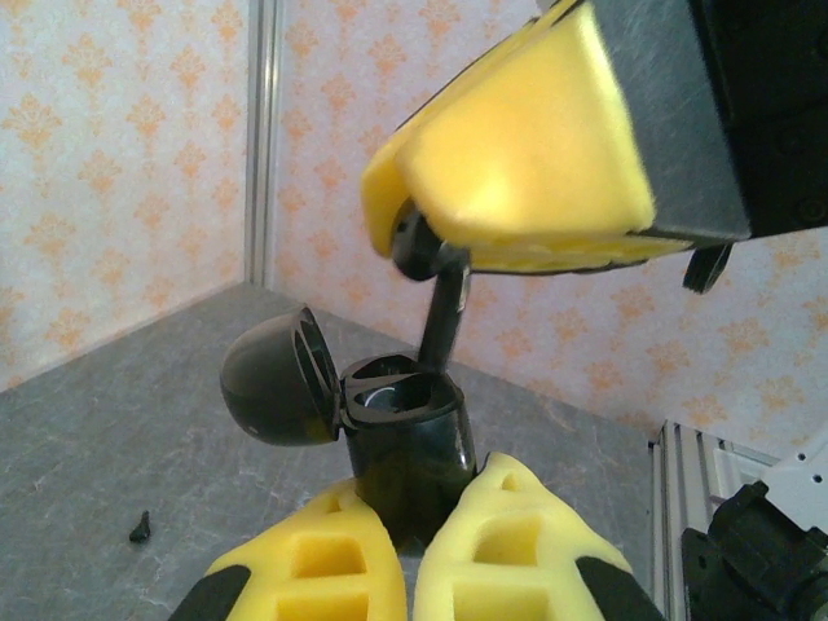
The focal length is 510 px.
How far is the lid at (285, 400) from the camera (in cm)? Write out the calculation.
True size ~ 2.0 cm
Edges: (258, 325), (302, 444)
Size in pixels = sqrt((302 - 258)**2 + (444 - 325)**2) = 127 px
Depth = focal length * true size / size in pixels = 510 * 2.0 / 127 = 8.0 cm
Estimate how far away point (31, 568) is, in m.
0.41
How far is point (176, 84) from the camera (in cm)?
67.3
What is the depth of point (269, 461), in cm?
54.7
